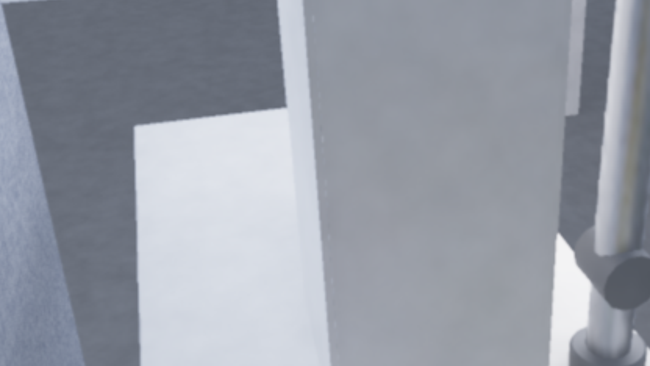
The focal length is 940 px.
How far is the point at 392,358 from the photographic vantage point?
97.5cm

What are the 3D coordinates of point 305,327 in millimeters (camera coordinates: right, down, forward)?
(-23, 181, 1190)

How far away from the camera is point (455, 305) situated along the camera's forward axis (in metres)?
0.957

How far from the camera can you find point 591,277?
0.995 meters

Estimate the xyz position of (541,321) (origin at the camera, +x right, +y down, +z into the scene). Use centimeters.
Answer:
(23.0, 14.8, 98.4)

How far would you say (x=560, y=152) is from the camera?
896mm

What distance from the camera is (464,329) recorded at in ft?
3.190

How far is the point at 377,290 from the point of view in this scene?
3.061 ft

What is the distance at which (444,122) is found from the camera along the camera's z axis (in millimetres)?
859

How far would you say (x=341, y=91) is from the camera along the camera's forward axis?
831mm

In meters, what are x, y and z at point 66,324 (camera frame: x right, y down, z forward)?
(-0.478, 0.264, 1.834)

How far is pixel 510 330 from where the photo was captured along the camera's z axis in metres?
0.983
